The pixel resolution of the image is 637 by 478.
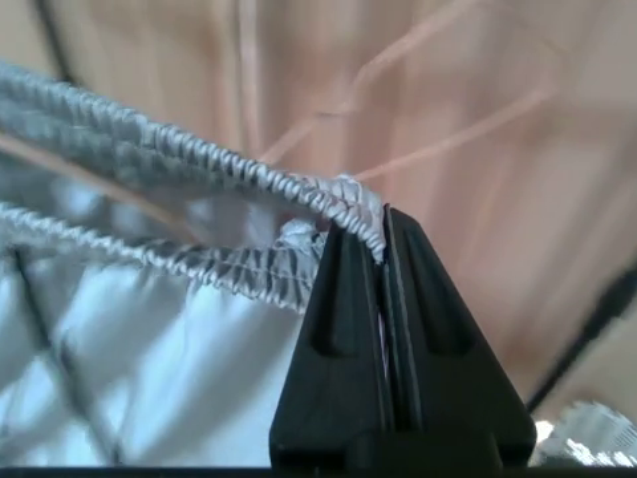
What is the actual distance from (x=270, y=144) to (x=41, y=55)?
512mm

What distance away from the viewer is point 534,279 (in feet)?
2.871

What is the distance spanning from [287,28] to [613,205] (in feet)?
2.066

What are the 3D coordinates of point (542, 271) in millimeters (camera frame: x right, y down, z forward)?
(462, 67, 855)

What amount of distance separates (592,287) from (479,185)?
1.093 feet

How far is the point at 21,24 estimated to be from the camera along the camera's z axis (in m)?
0.865

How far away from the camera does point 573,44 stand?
22.90 inches

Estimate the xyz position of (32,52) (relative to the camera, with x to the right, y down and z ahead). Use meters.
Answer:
(-0.583, -0.381, 0.899)

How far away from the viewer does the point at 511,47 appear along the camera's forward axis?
0.612 metres

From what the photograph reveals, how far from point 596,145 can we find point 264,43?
0.563 m

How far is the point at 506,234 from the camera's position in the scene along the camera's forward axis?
0.831 meters

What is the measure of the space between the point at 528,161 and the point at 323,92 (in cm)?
37.5

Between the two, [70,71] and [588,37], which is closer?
[588,37]

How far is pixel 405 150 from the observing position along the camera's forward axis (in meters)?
0.785

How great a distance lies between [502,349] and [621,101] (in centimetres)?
66.0

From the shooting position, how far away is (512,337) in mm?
1015

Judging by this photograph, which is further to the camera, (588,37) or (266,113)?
(266,113)

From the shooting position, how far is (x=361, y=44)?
670 mm

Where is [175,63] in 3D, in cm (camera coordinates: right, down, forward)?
(-25.6, -31.7, 78.6)

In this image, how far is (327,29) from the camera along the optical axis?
2.206ft
